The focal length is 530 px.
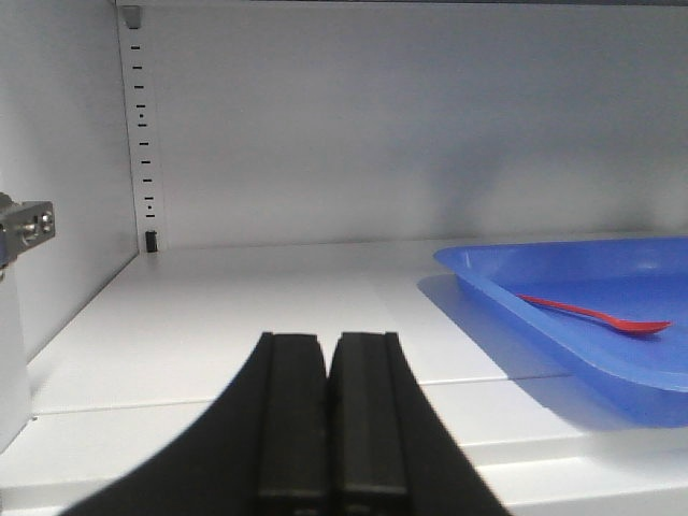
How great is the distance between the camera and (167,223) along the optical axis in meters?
0.58

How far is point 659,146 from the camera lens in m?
0.66

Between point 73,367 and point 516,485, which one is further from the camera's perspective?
point 73,367

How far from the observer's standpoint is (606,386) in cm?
24.0

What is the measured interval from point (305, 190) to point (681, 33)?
485 millimetres

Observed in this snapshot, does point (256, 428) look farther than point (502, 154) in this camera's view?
No

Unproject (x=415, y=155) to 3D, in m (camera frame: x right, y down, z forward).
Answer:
(0.097, -0.092, 0.621)

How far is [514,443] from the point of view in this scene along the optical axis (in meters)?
0.23

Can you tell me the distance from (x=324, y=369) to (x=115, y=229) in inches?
17.86

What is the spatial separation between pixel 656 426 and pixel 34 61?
0.40 meters

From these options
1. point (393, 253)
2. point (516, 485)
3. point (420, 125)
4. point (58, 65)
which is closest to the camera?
point (516, 485)

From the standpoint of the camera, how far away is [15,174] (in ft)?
1.00

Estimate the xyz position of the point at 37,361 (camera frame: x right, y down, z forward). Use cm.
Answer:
(-17.1, 7.4, 30.9)

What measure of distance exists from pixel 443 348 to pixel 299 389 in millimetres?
240

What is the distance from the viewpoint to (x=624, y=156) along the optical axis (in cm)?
65.9

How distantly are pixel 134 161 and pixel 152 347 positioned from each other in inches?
11.67

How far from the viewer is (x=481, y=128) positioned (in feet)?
2.05

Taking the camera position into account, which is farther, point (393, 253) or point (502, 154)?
point (502, 154)

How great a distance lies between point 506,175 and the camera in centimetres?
64.3

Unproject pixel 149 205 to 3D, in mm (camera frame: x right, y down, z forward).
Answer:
(-198, -31, 578)

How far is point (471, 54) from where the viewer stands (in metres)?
0.61

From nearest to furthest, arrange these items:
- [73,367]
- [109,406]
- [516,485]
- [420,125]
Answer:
[516,485] → [109,406] → [73,367] → [420,125]

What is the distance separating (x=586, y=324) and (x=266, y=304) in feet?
0.73
